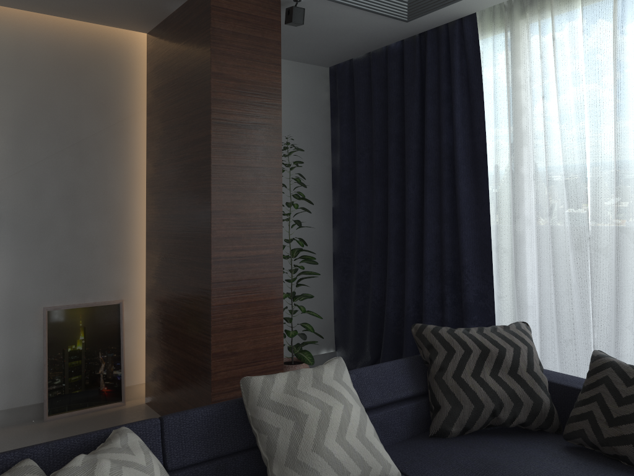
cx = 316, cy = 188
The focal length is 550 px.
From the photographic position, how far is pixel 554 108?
3187mm

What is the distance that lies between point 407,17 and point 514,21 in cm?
66

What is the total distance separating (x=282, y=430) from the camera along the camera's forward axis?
1806mm

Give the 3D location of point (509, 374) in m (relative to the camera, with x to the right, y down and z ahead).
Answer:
(0.84, 0.81, 2.39)

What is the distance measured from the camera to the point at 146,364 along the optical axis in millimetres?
3715

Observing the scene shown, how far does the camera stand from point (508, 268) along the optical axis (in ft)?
11.3

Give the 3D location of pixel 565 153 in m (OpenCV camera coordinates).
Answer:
(1.41, -0.20, 3.10)

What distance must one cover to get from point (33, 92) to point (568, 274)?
346 cm

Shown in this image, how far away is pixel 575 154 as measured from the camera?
3.09 meters

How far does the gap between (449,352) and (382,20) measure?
221 cm

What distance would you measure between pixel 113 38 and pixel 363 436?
3138mm

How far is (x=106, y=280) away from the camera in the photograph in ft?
12.2

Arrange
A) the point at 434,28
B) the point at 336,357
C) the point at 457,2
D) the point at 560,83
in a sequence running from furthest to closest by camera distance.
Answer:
the point at 434,28
the point at 457,2
the point at 560,83
the point at 336,357

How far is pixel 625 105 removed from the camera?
111 inches

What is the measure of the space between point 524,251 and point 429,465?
163 cm

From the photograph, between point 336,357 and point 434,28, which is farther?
point 434,28

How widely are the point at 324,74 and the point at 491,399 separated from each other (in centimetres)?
316

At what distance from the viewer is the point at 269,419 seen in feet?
5.98

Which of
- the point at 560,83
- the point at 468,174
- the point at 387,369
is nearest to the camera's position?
the point at 387,369

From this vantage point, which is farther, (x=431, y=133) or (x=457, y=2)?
(x=431, y=133)

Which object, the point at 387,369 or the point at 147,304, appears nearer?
the point at 387,369

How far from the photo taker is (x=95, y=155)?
372 cm

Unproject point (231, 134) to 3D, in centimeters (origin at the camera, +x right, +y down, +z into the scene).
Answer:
(-47, -30, 304)
